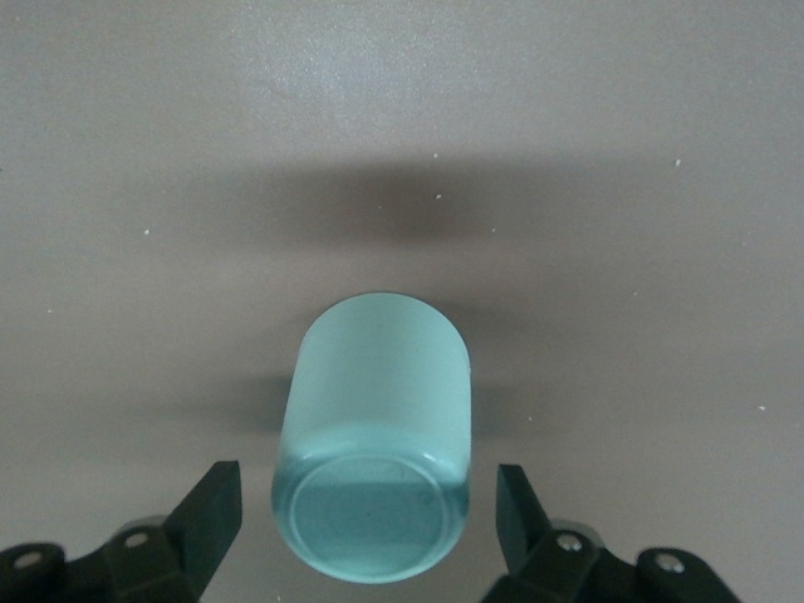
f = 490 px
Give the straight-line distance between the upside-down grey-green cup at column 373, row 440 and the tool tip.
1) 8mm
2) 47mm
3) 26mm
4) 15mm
2
